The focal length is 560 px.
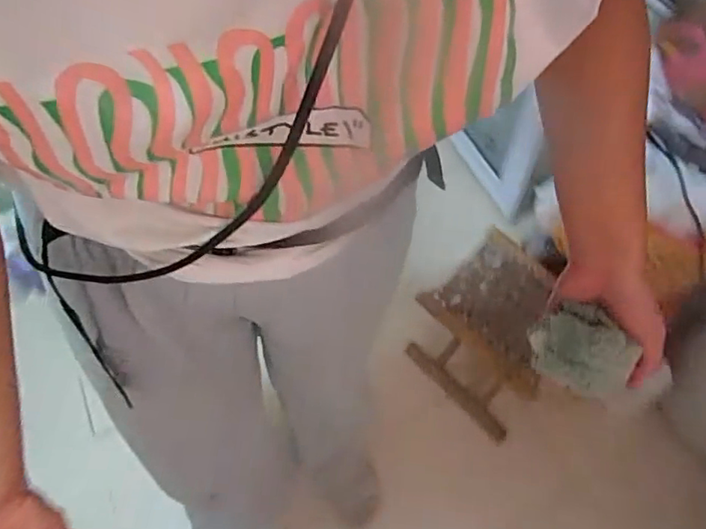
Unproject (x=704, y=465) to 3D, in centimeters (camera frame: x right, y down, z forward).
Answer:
(75.3, 42.9, 118.3)

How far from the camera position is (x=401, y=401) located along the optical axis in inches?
55.03

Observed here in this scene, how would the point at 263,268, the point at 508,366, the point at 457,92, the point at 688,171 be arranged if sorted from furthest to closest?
1. the point at 508,366
2. the point at 688,171
3. the point at 263,268
4. the point at 457,92

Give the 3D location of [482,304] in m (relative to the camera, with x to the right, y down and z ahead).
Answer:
(0.275, 0.083, 1.181)

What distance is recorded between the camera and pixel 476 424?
1.35m

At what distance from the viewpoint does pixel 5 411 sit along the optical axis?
1.275ft

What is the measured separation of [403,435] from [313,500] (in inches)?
9.87

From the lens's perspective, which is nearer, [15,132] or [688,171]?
[15,132]

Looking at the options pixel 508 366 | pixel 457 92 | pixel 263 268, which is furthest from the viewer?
pixel 508 366

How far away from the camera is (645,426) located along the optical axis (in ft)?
4.16

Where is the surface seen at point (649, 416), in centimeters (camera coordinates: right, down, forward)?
(67.8, 34.6, 126.5)

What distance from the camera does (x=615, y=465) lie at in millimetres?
1265

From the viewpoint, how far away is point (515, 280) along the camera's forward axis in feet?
3.92

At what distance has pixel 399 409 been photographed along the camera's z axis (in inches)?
54.80

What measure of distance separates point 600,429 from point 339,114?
4.159 feet

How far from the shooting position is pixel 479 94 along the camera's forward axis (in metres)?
0.26

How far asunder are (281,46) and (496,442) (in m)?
1.25

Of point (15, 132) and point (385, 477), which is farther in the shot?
point (385, 477)

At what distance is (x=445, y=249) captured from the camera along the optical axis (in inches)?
48.16

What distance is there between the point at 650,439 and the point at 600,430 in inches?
4.12

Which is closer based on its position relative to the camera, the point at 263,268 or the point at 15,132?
the point at 15,132

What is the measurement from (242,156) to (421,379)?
1.19 meters

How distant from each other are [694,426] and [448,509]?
0.56 meters
